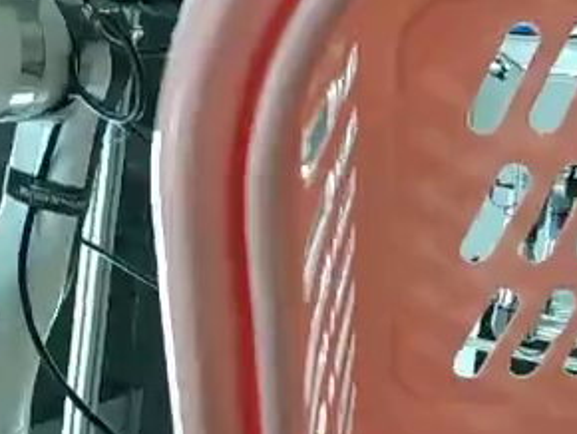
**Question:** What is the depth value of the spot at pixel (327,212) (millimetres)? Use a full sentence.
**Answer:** From the lens, the spot at pixel (327,212) is about 181 millimetres away.

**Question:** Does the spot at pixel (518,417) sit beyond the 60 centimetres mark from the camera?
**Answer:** no

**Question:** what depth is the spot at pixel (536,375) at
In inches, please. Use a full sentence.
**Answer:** Seen from the camera, the spot at pixel (536,375) lies at a depth of 9.7 inches.

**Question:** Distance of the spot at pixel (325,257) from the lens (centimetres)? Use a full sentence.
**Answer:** The spot at pixel (325,257) is at a depth of 18.2 centimetres.

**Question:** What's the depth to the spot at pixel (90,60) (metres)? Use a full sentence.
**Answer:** The depth of the spot at pixel (90,60) is 0.483 metres.

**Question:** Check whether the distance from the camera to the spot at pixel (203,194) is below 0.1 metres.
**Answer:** yes

